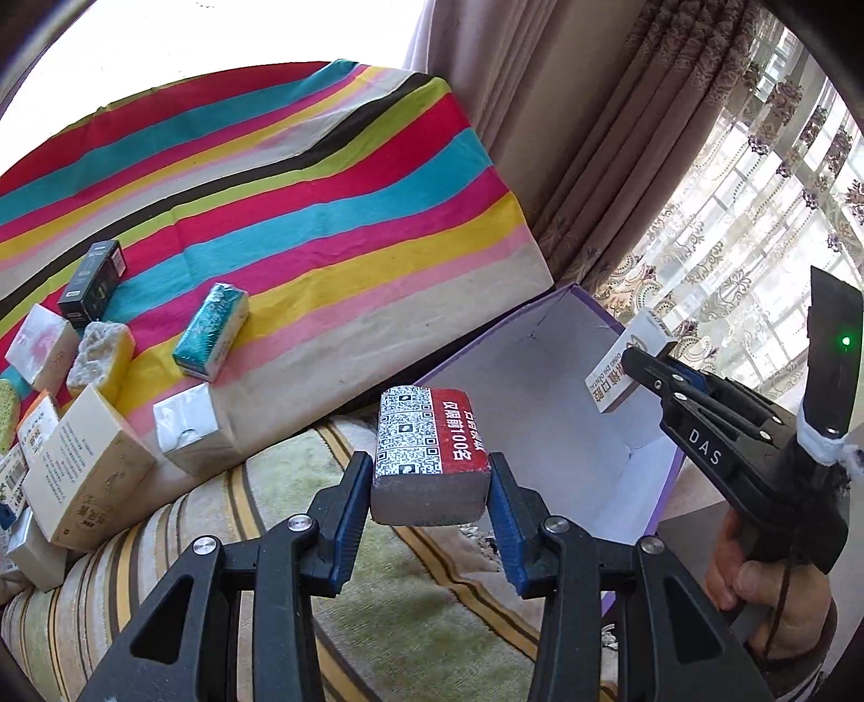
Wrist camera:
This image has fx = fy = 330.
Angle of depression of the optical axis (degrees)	51
